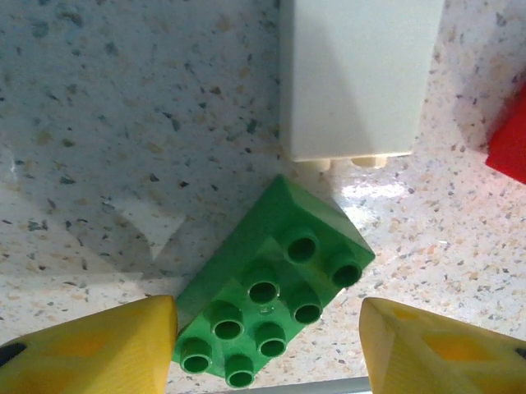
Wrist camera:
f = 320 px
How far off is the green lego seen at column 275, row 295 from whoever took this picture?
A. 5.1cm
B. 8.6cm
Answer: B
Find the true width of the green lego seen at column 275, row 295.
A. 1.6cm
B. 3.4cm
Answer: B
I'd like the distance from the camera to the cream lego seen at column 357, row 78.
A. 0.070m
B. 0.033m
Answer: A
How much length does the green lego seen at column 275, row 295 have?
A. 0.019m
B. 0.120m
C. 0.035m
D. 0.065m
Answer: D
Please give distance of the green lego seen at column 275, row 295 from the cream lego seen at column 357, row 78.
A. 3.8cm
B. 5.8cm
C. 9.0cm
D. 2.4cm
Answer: B
